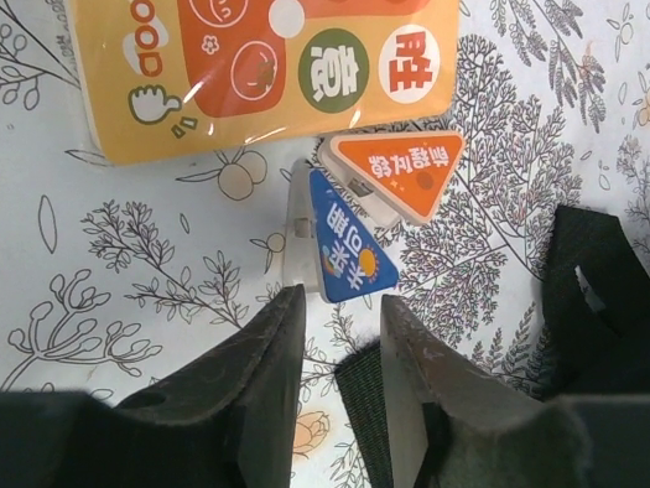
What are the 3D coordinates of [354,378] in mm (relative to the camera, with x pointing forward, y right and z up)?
(188, 11, -47)

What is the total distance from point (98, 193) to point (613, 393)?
0.669 ft

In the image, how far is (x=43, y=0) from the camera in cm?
11.4

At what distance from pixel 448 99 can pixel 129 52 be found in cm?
9.5

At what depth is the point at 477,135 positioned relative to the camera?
0.610 ft

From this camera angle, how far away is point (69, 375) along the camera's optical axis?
5.51 inches

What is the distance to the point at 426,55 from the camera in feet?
0.506

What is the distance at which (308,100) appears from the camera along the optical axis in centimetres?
14.2

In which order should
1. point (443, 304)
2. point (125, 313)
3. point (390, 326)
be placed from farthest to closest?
point (443, 304), point (125, 313), point (390, 326)

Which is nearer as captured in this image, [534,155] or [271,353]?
[271,353]

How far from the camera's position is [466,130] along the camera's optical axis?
0.599 feet

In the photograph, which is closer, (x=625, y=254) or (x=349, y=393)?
(x=349, y=393)

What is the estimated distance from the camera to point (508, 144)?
19.4cm

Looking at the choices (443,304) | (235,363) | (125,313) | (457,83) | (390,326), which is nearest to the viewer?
(235,363)

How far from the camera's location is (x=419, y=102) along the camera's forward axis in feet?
0.522

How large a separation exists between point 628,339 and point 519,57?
0.128m

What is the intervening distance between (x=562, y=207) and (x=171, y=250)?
6.29 inches

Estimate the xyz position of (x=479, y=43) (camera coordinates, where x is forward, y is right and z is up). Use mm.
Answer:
(175, 52, 67)

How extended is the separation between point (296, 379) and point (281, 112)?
0.068 m

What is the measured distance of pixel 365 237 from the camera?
0.516 ft

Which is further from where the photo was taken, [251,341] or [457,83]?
[457,83]

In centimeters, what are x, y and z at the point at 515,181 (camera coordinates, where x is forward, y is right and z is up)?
(20.2, 7.4, 2.4)

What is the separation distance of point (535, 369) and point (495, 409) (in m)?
0.196
